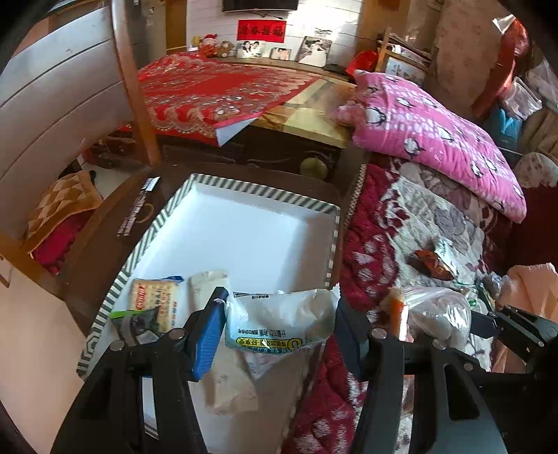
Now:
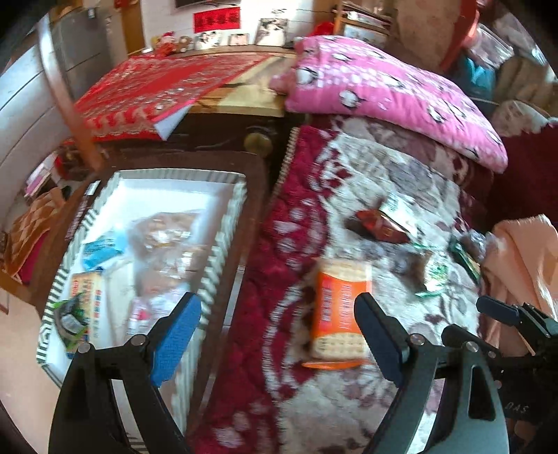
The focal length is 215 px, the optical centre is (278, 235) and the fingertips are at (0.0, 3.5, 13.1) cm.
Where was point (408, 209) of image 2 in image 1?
[450, 251]
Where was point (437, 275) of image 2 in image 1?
[470, 307]
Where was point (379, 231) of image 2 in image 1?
[434, 269]
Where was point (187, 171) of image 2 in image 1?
[280, 192]
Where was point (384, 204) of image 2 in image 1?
[437, 247]
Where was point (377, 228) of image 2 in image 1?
[434, 267]
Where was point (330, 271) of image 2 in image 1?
[403, 299]
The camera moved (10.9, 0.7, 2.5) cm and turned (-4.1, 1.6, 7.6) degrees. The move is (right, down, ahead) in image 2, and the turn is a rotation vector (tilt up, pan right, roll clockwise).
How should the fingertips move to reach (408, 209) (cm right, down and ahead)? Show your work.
Same point in image 1: (450, 251)
Lens distortion: too large to triangulate
Estimated depth: about 27.7 cm
Right of the camera: about 19.5 cm
Down from the camera: about -3.9 cm
From the fingertips = (right, down, depth) - fingertips = (19.5, -3.9, 27.7) - (0.0, 3.5, 13.1) = (19.5, -7.4, 14.6) cm
If I closed now, would that point be between the fingertips? no
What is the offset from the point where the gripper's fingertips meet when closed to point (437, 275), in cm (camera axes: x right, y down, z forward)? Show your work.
Same point in image 1: (470, 307)
Lens distortion: too large to triangulate
Estimated depth: about 21.1 cm
Right of the camera: about 20.0 cm
Down from the camera: about 5.0 cm
From the fingertips = (right, down, depth) - fingertips = (20.0, 5.0, 21.1) - (0.0, 3.5, 13.1) = (20.0, 1.5, 8.0) cm
If I closed now, would that point be between the fingertips? no
